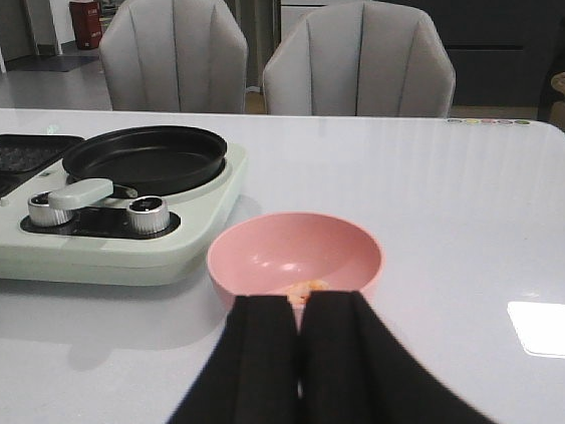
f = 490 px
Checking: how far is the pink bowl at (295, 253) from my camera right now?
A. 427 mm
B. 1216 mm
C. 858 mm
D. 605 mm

A. 427 mm

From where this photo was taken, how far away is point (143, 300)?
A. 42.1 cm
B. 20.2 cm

A. 42.1 cm

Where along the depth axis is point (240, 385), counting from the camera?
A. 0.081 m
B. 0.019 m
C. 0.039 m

A. 0.081 m

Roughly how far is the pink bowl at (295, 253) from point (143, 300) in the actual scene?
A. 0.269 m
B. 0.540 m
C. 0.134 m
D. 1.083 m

C. 0.134 m

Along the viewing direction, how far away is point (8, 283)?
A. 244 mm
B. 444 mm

B. 444 mm

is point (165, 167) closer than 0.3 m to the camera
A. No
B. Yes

A. No

